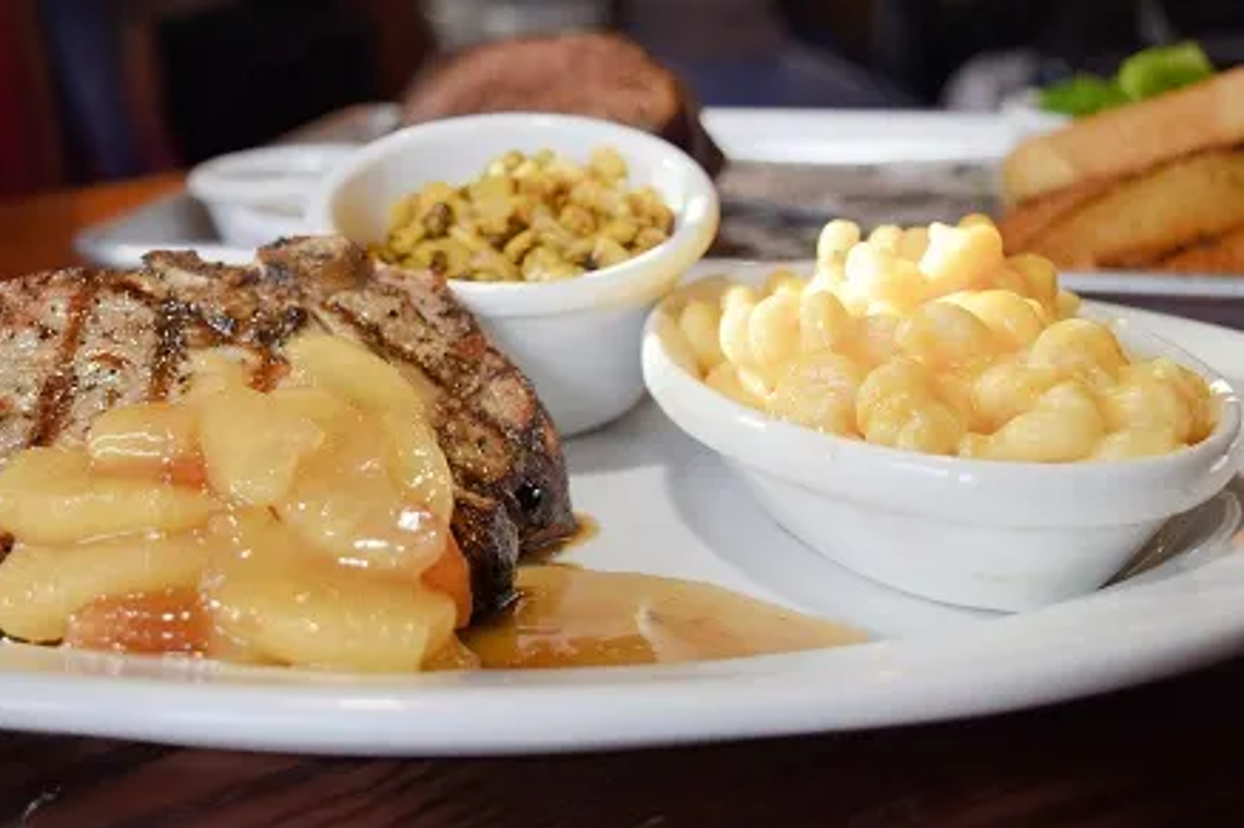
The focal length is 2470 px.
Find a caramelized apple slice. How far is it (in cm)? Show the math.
Location: (337, 621)
Opposite edges: (212, 610), (451, 630)
Span in the image = sqrt((451 - 212)**2 + (630 - 610)**2) = 240 px
Actual span ~ 4.3 cm
Depth = focal length * actual span / span in the image = 2470 * 4.3 / 240 = 44.3 cm
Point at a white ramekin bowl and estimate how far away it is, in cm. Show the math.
Location: (542, 314)
Opposite edges: (374, 143), (644, 317)
Span in the image = sqrt((644 - 374)**2 + (317 - 143)**2) = 321 px
Actual span ~ 7.8 cm
Depth = focal length * actual span / span in the image = 2470 * 7.8 / 321 = 60.0 cm
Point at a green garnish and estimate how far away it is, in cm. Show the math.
Location: (1128, 81)
Opposite edges: (1040, 106), (1208, 58)
Span in the image = sqrt((1208 - 1040)**2 + (106 - 58)**2) = 175 px
Actual span ~ 6.4 cm
Depth = focal length * actual span / span in the image = 2470 * 6.4 / 175 = 90.3 cm
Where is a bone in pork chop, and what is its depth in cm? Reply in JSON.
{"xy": [152, 351], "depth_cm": 50.6}
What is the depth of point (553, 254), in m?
0.591
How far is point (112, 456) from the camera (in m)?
0.472
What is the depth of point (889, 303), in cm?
53.8
